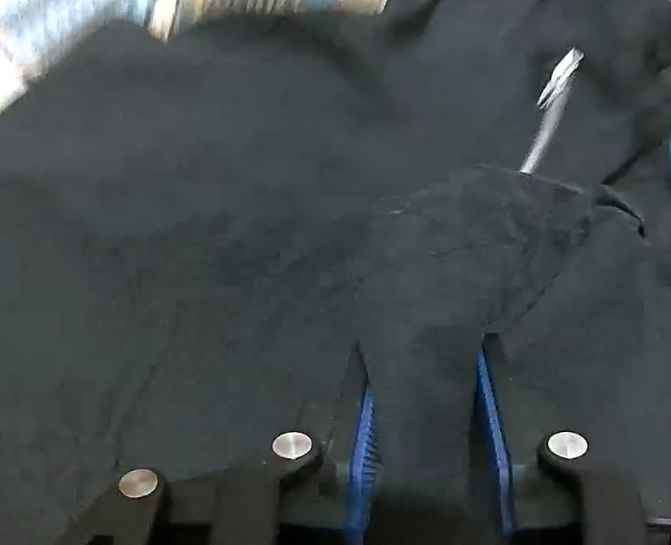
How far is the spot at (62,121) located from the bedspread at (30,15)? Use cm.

25.2 cm

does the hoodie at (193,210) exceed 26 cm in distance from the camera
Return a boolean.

false

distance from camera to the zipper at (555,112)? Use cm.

23.1 cm

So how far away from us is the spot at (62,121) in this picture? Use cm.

21.3 cm

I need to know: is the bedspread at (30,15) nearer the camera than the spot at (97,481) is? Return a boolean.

false

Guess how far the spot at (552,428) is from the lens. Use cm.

7.8 cm

